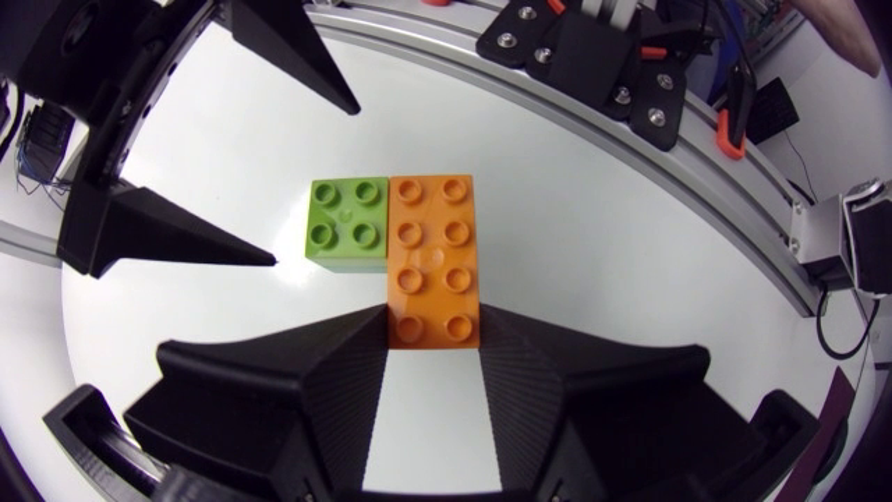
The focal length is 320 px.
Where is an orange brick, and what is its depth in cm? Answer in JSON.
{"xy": [432, 239], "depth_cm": 11.4}
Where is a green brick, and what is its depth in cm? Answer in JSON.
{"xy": [349, 201], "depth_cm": 12.0}
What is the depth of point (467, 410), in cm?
19.0
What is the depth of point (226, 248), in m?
0.104
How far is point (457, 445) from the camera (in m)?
0.185
